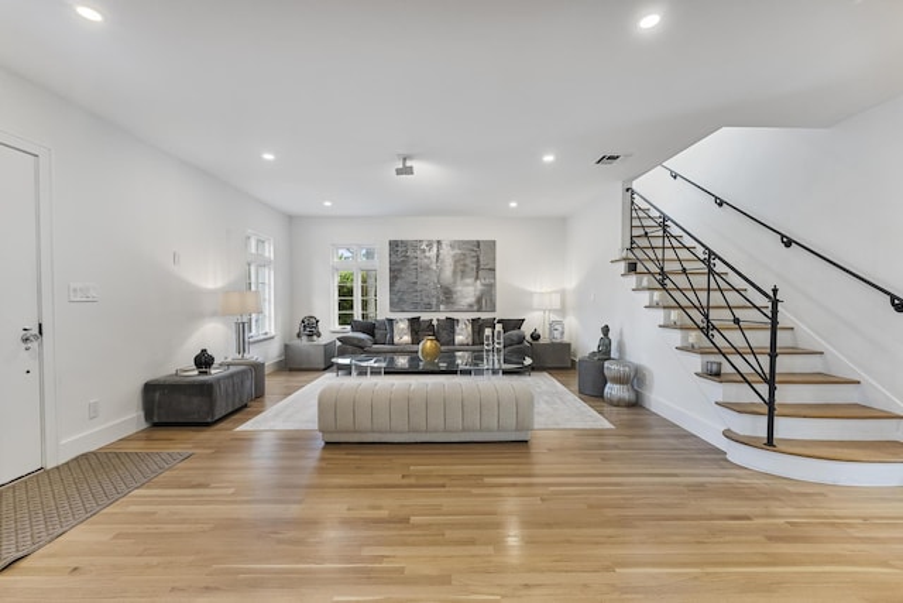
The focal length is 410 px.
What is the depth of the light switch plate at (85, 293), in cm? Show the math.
Edge pixels: (68, 293), (98, 293)
Actual span ≈ 25.5 cm
Span in the image = 98 - 68 = 30 px
Depth = focal length · actual span / span in the image = 410 · 25.5 / 30 = 348.5 cm
